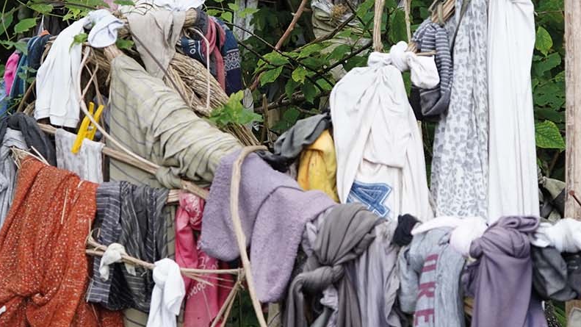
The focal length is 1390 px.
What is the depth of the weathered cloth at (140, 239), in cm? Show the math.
Edges: (133, 183), (119, 310)
Real size ≈ 38.4 cm
Size in the image = √((133 - 119)² + (310 - 183)²) = 128 px
Distance from the camera = focal length × real size / size in the image = 1390 × 38.4 / 128 = 417.0 cm
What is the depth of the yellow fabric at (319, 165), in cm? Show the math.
Edges: (327, 129), (330, 197)
Real size ≈ 19.7 cm
Size in the image = √((330 - 327)² + (197 - 129)²) = 68 px
Distance from the camera = focal length × real size / size in the image = 1390 × 19.7 / 68 = 402.7 cm
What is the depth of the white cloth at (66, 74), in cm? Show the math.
Edges: (100, 9), (48, 123)
Real size ≈ 41.4 cm
Size in the image = √((100 - 48)² + (123 - 9)²) = 125 px
Distance from the camera = focal length × real size / size in the image = 1390 × 41.4 / 125 = 460.4 cm
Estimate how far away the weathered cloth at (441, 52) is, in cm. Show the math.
Edges: (433, 20), (430, 121)
Real size ≈ 29.1 cm
Size in the image = √((433 - 430)² + (121 - 20)²) = 101 px
Distance from the camera = focal length × real size / size in the image = 1390 × 29.1 / 101 = 400.5 cm
